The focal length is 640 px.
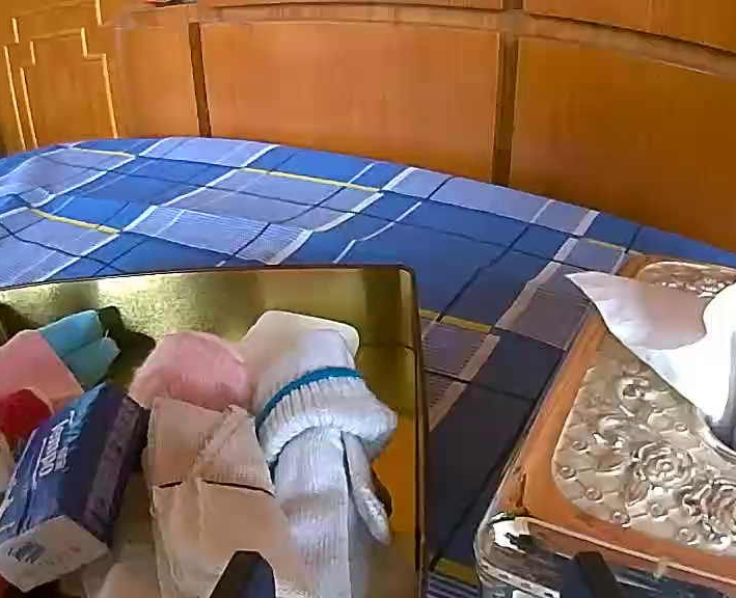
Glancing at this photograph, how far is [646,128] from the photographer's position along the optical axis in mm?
484

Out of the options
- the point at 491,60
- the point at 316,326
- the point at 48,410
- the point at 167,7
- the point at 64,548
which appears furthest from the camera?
the point at 167,7

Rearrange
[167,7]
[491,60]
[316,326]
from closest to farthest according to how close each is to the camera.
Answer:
[316,326] < [491,60] < [167,7]

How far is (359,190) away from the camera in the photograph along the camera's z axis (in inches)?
22.06

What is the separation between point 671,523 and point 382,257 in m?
0.337

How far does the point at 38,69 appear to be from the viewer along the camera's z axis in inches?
59.01

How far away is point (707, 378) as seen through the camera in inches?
5.80

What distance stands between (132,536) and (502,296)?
0.897 ft

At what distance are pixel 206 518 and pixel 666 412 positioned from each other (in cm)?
14.2

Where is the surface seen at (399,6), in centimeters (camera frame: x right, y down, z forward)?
(2.5, -27.7, 55.8)

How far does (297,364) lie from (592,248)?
292 millimetres

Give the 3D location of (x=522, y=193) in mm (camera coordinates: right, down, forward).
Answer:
(134, -95, 546)

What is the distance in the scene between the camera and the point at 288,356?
0.260 m

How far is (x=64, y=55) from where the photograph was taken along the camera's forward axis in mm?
1418

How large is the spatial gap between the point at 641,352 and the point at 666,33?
1.312 ft

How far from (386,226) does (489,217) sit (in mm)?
83

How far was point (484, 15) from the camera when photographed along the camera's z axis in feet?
1.712

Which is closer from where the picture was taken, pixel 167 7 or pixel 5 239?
pixel 5 239

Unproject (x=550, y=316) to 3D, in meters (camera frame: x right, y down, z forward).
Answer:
(0.111, 0.009, 0.378)

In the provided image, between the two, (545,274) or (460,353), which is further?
(545,274)

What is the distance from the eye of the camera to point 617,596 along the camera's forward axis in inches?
3.45

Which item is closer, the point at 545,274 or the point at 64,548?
the point at 64,548

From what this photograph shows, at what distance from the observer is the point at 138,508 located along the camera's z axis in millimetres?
207
